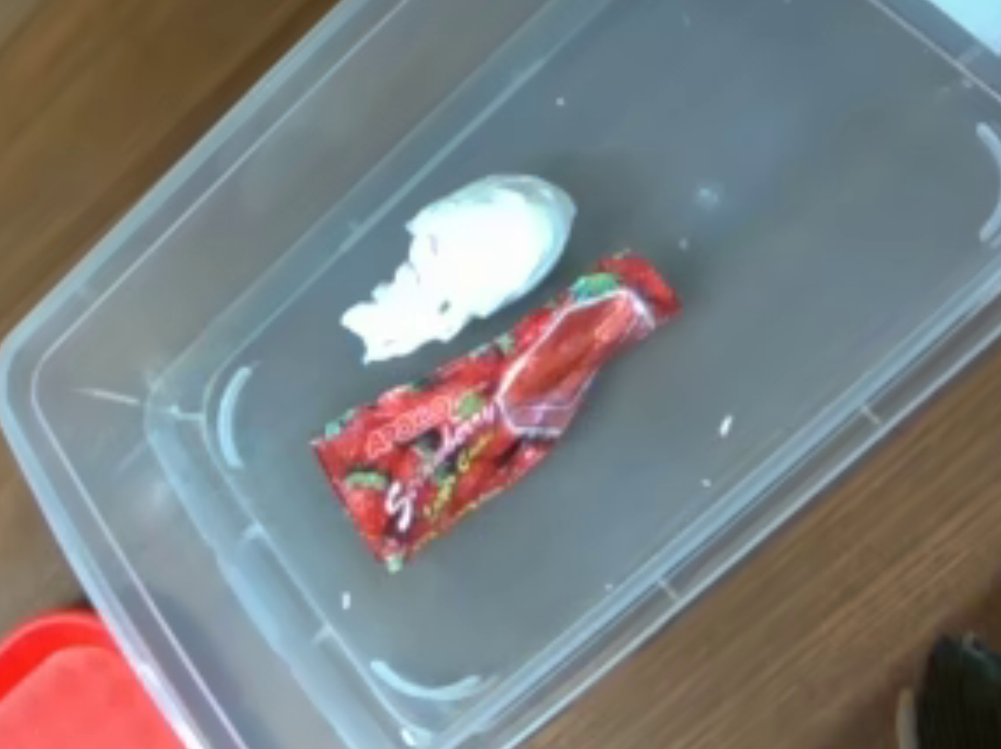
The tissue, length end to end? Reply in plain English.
The physical length of the tissue comes to roughly 0.092 metres.
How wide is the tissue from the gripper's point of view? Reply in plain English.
Measured across, the tissue comes to 0.044 metres.
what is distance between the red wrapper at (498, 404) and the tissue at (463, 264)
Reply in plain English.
The segment joining the red wrapper and the tissue has a length of 0.049 metres.
